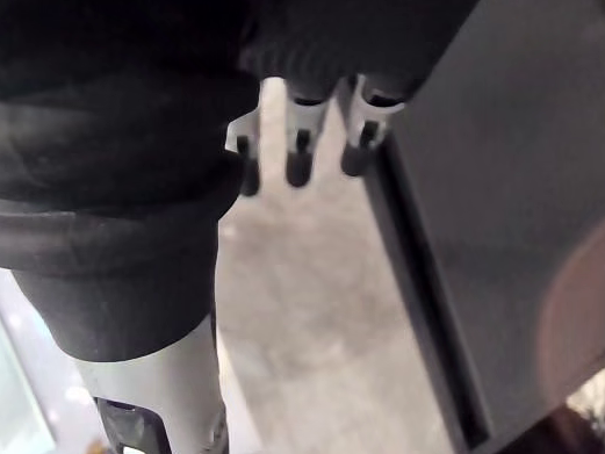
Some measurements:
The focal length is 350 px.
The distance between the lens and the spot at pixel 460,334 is 31.9 cm.
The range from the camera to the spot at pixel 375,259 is 28.8 cm.
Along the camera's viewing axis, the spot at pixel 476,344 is 32.6 cm out.
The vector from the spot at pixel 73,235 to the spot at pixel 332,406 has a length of 26.9 cm.
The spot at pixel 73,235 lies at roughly 4.6 cm from the camera.
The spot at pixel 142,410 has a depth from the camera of 6.2 cm.
